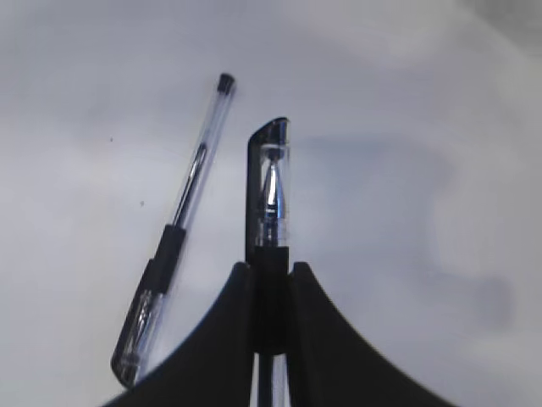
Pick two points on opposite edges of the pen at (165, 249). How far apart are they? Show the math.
Physical span ≈ 15.6 cm
Edges: (121, 383), (224, 73)
Apparent span = √((224 − 121)² + (383 − 73)²) = 327 px
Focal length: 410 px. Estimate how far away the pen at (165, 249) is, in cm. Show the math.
Distance from the camera = focal length × physical span ÷ apparent span = 410 × 15.6 ÷ 327 = 19.6 cm
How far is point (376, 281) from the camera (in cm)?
20.3
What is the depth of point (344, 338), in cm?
7.9
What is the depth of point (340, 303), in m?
0.198
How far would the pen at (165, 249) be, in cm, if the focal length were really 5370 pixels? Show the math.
Distance from the camera = focal length × physical span ÷ apparent span = 5370 × 15.6 ÷ 327 = 256.2 cm
